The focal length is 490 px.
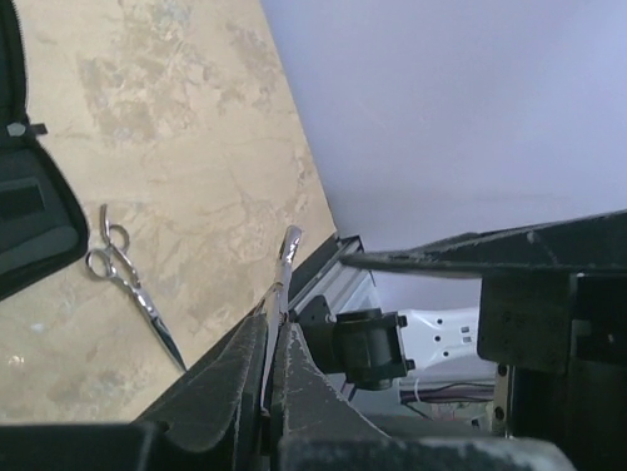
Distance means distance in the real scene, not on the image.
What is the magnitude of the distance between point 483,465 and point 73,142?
42.9 centimetres

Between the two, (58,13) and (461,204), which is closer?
(58,13)

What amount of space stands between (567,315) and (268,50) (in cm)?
63.1

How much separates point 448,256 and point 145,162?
356 mm

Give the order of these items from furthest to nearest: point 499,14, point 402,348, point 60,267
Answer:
1. point 499,14
2. point 402,348
3. point 60,267

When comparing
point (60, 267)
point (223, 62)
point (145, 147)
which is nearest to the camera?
point (60, 267)

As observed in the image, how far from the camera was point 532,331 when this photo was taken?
0.21 metres

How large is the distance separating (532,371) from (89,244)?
1.089 feet

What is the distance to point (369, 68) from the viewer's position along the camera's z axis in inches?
29.63

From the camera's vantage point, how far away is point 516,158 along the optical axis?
0.72 m

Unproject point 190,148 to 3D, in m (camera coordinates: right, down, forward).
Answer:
(-0.133, -0.094, 0.526)

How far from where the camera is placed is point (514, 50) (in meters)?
0.67

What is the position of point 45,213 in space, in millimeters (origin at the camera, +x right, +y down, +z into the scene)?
(-198, -16, 353)

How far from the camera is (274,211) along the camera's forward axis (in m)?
0.65

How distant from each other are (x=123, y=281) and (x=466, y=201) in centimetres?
54.4

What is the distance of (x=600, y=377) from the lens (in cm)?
17.7

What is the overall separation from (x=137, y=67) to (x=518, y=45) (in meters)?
0.50

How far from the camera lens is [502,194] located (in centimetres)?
74.3

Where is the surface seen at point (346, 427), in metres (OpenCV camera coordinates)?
(0.002, 0.013, 0.034)

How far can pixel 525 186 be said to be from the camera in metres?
0.73

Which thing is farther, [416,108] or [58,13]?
[416,108]

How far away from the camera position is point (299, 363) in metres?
0.10

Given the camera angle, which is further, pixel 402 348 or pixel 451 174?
pixel 451 174
